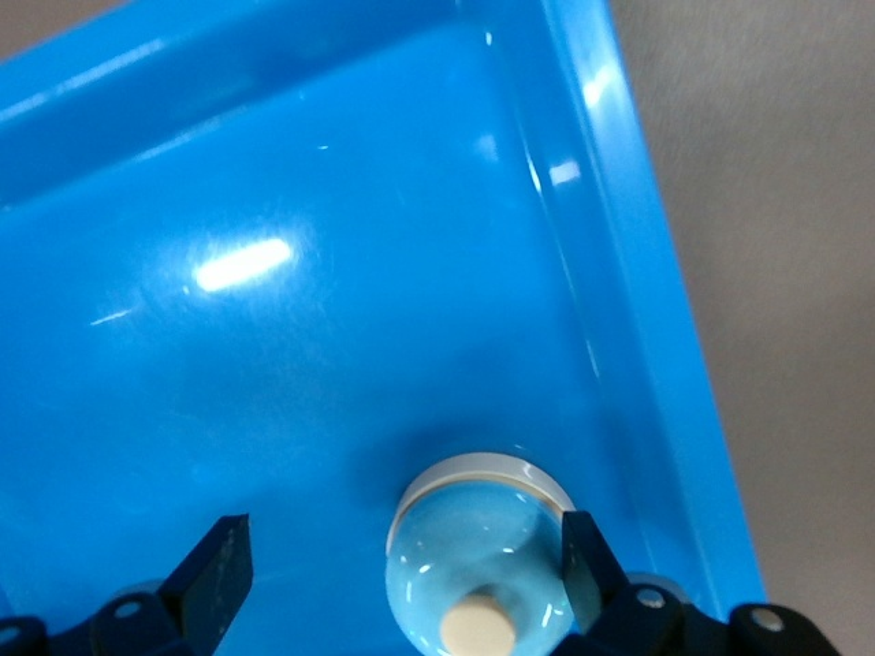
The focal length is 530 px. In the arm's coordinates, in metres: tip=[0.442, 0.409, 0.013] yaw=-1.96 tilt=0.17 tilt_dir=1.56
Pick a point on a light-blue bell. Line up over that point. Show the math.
Light-blue bell: at (479, 561)
Spot straight below the gripper: (405, 522)
Error right in the picture ≈ 0.024 m
Error up in the picture ≈ 0.001 m
Picture right, in the arm's axes = (cos(yaw), sin(yaw)) = (cos(-1.96), sin(-1.96)) = (-0.379, -0.925)
Picture up, in the arm's axes = (-sin(yaw), cos(yaw)) = (0.925, -0.379)
Move = error right × picture right + error up × picture up = 0.024 × (-0.379, -0.925) + 0.001 × (0.925, -0.379) = (-0.008, -0.023) m
Target = tip + move = (0.442, 0.409) + (-0.008, -0.023) = (0.434, 0.386) m
Distance to move = √((-0.008)² + (-0.023)²) = 0.024 m
Lined up before the move (within 0.02 m)? 0.024 ≥ 0.02, so no
